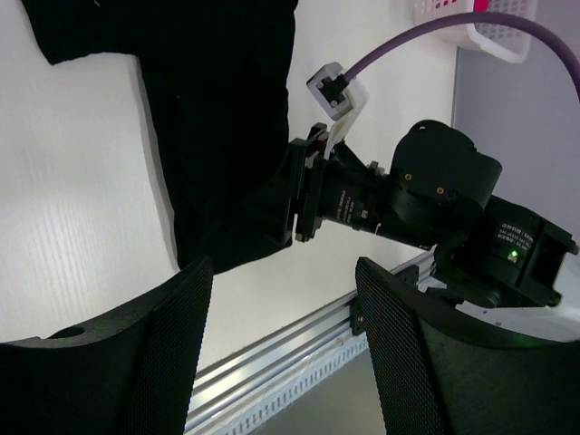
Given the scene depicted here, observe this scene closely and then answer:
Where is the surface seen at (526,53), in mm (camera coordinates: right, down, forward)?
(420, -296, 625)

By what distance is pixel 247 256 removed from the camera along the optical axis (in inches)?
15.99

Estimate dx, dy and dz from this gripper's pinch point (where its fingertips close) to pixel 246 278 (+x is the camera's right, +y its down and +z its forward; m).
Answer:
(-0.051, 0.054, 0.289)

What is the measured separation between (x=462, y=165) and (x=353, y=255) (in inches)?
13.91

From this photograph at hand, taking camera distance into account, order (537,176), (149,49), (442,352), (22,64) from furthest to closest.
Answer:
1. (537,176)
2. (149,49)
3. (22,64)
4. (442,352)

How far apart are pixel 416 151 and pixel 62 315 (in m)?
0.32

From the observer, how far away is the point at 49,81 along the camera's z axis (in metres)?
0.27

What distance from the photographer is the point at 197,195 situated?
35.1 centimetres

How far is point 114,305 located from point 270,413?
0.30 metres

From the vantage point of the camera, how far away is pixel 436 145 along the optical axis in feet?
0.77

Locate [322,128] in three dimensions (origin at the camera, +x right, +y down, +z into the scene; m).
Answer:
(0.030, -0.087, 0.339)

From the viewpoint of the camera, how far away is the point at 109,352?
0.06m

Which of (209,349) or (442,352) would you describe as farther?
(209,349)

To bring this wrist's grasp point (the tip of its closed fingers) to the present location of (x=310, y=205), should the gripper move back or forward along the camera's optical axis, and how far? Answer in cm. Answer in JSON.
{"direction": "forward", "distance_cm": 16.6}

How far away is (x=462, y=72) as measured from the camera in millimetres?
681

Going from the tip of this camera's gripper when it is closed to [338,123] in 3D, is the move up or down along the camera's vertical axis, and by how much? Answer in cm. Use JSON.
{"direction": "up", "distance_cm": 9.8}

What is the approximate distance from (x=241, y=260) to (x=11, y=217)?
0.21 m

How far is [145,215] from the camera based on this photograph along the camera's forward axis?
341 millimetres

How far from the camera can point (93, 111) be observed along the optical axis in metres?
0.29

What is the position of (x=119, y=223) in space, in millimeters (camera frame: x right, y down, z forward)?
(-158, 4, 326)

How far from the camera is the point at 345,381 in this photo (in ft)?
2.06

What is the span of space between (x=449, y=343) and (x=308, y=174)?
0.25 m

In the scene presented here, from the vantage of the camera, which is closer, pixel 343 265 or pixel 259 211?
pixel 259 211

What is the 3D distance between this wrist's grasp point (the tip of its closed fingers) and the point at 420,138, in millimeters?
147

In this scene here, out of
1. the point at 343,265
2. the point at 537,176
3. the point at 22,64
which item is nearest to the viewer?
the point at 22,64

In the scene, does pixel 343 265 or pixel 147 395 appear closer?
pixel 147 395

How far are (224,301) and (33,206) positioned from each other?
0.22 m
